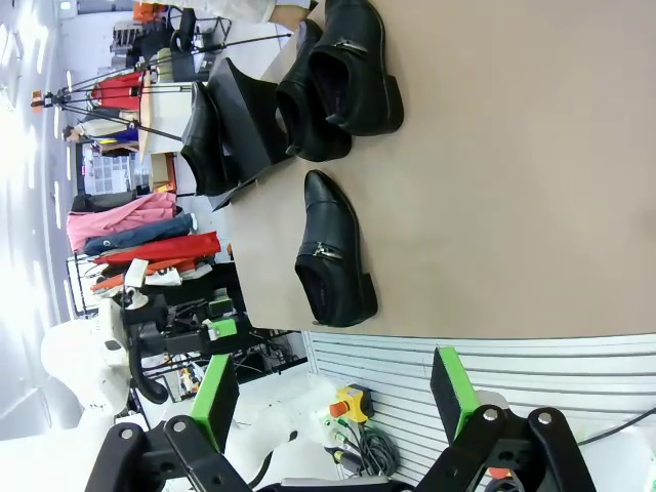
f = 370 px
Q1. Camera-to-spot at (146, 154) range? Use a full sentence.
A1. From the viewpoint of this photo, the spot at (146, 154) is 127.9 in away.

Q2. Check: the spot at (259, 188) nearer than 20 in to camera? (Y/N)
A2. N.

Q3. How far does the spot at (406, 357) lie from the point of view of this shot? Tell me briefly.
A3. The depth of the spot at (406, 357) is 30.2 in.

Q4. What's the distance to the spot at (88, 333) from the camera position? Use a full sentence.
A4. In camera coordinates, the spot at (88, 333) has a depth of 18.8 in.

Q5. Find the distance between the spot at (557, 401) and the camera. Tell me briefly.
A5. The depth of the spot at (557, 401) is 18.5 in.

